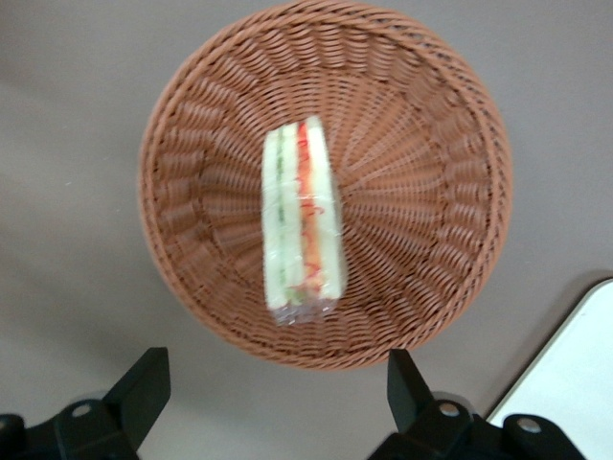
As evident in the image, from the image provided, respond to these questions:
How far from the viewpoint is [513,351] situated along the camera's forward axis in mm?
372

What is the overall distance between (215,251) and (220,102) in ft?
0.440

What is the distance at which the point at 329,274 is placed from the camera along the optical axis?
0.775 ft

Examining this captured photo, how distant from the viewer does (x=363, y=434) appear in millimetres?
414

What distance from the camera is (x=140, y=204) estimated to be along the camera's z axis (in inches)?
11.88

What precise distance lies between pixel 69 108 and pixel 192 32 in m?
0.135

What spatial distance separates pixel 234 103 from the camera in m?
0.313

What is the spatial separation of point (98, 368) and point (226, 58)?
36.0 centimetres

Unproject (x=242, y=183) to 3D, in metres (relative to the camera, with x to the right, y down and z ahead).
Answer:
(-0.059, -0.045, 0.328)

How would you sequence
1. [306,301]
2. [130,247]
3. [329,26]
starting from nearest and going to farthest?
[306,301] < [329,26] < [130,247]

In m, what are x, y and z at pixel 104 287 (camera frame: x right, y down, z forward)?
(-0.214, 0.054, 0.386)

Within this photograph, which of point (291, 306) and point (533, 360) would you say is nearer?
point (291, 306)

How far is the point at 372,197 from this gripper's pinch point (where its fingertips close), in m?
0.189

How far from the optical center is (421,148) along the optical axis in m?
0.310

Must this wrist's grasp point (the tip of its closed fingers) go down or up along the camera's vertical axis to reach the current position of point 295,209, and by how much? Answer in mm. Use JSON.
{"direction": "up", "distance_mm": 70}

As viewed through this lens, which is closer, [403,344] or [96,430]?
[96,430]

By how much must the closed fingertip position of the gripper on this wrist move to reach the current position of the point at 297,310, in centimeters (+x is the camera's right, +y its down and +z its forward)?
(0.5, -0.4, 7.5)

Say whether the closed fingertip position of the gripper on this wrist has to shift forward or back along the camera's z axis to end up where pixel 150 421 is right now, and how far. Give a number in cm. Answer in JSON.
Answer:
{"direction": "back", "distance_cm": 3.2}

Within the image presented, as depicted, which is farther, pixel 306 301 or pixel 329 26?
pixel 329 26

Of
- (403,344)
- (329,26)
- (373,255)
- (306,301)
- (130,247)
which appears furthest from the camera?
(130,247)

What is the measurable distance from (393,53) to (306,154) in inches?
3.80

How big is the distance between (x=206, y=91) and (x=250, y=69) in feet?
0.127

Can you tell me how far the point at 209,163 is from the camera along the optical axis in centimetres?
33.0

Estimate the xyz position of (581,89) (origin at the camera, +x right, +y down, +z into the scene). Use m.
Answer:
(0.224, -0.119, 0.303)

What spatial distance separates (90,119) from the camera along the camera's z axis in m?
0.339

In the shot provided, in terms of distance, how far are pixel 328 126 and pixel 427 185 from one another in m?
0.099

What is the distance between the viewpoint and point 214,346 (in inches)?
15.61
